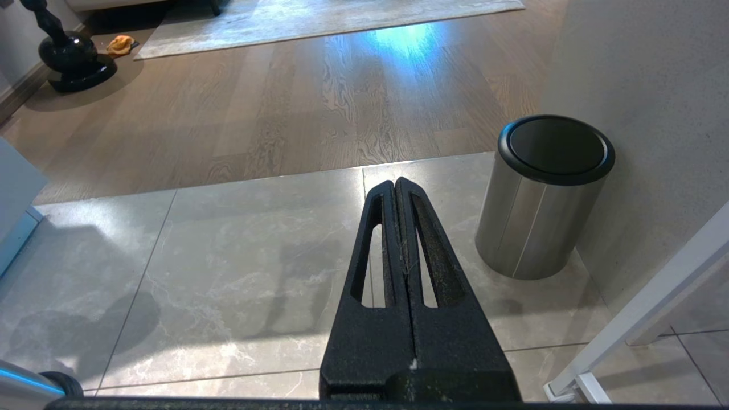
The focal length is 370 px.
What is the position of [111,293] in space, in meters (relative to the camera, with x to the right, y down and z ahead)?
(-0.651, 0.217, 0.922)

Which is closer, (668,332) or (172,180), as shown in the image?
(668,332)

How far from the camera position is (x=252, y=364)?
776 mm

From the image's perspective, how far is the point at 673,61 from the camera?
54.6cm

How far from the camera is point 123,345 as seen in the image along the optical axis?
829mm

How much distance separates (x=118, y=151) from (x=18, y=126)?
590 mm

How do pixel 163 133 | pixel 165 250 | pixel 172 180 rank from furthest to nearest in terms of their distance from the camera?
pixel 163 133
pixel 172 180
pixel 165 250

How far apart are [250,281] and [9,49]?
5.999ft

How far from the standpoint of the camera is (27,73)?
68.62 inches

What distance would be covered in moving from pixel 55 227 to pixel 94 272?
0.270 metres

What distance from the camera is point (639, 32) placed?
1.981 ft

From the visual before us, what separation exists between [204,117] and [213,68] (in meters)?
0.403

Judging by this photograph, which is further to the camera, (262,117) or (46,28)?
(46,28)

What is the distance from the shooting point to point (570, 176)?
64.6cm

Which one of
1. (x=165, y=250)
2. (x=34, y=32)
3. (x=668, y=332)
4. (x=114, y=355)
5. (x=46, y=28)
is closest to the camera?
(x=668, y=332)

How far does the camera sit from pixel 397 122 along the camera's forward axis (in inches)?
50.33

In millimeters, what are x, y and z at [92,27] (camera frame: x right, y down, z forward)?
(-1640, -1085, 2149)

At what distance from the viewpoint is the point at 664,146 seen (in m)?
0.584

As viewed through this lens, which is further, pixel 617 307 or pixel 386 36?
pixel 386 36

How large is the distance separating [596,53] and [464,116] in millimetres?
553

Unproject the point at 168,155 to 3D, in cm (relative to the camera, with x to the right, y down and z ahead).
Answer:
(-69.8, -18.5, 127.4)

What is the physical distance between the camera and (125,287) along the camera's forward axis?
36.67 inches

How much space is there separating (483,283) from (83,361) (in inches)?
36.40
